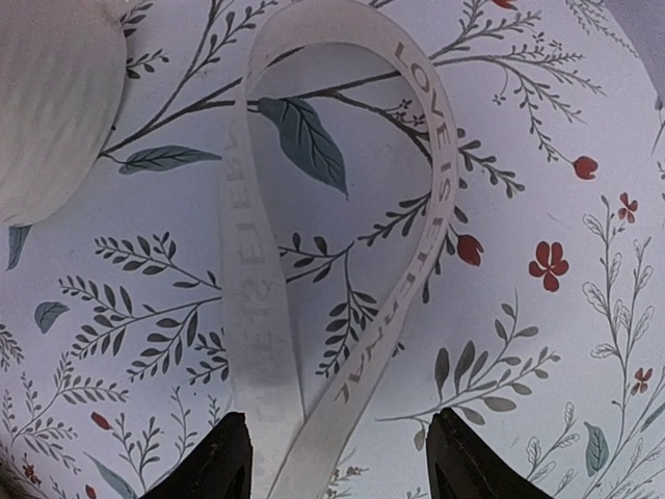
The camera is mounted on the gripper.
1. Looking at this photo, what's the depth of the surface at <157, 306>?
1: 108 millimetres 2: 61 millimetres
1: 108 millimetres
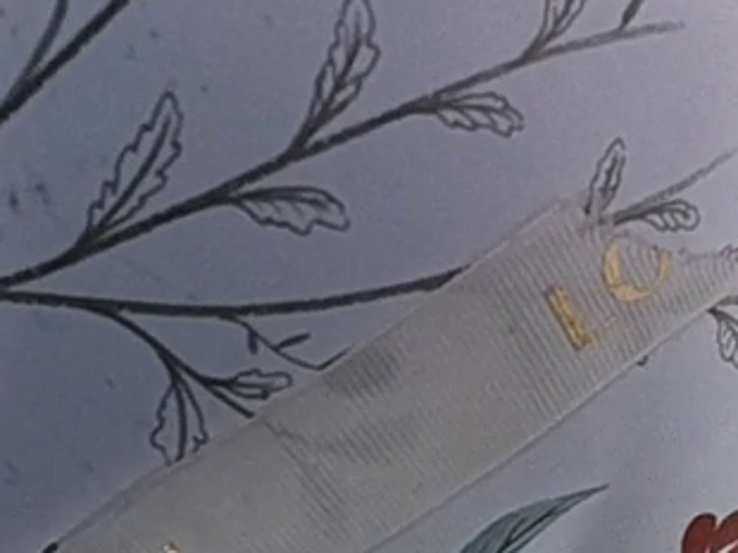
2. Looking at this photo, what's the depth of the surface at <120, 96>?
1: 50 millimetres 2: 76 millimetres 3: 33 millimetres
2: 76 millimetres
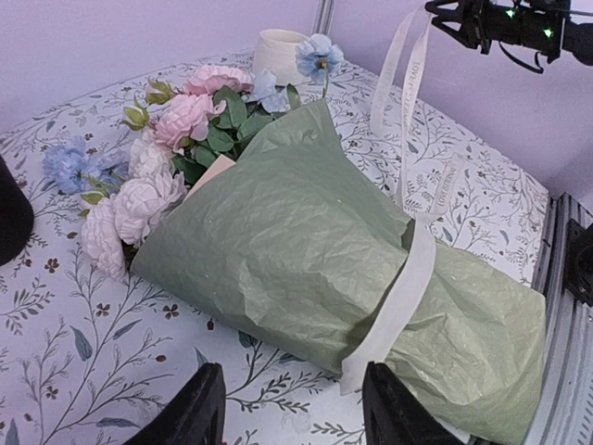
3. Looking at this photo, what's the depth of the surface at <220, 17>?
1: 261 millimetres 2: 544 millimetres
2: 544 millimetres
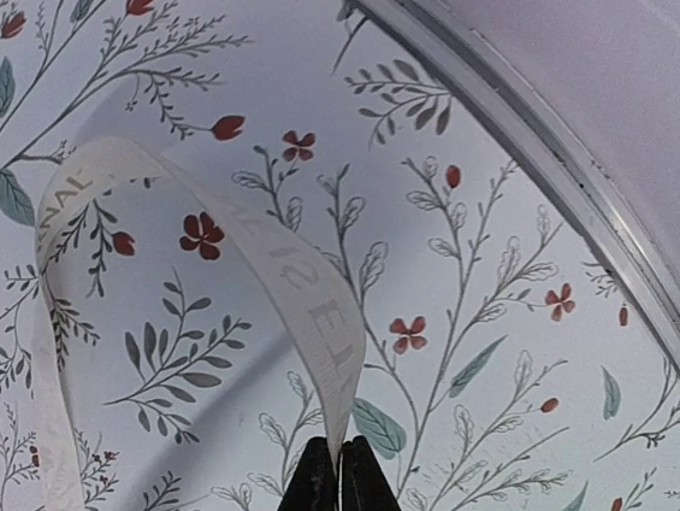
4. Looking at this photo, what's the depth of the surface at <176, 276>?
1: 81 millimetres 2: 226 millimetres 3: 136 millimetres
3: 136 millimetres
